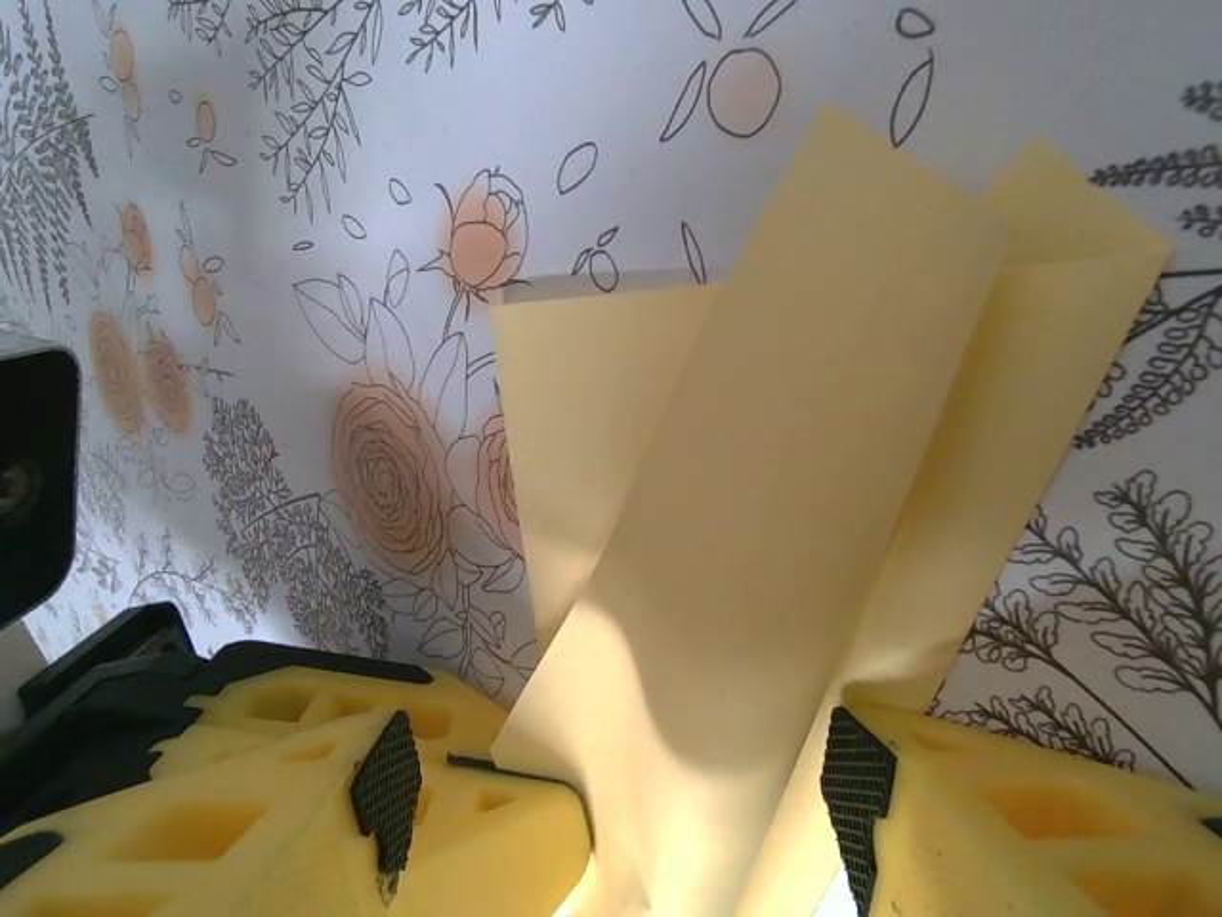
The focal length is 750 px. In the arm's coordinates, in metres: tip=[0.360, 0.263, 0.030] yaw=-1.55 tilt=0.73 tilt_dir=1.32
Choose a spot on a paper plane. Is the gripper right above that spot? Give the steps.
Paper plane: at (802, 440)
Spot straight below the gripper: (678, 702)
Gap right in the picture ≈ 0.016 m
Gap up in the picture ≈ 0.039 m
Picture right, in the arm's axes = (cos(yaw), sin(yaw)) = (cos(-1.55), sin(-1.55)) = (0.021, -1.000)
Picture up, in the arm's axes = (-sin(yaw), cos(yaw)) = (1.000, 0.021)
Move = gap right × picture right + gap up × picture up = 0.016 × (0.021, -1.000) + 0.039 × (1.000, 0.021) = (0.039, -0.015) m
Target = tip + move = (0.360, 0.263) + (0.039, -0.015) = (0.399, 0.248) m
Length of the move = √(0.039² + (-0.015)²) = 0.042 m
Lined up (within 0.02 m)? 0.042 ≥ 0.02, so no
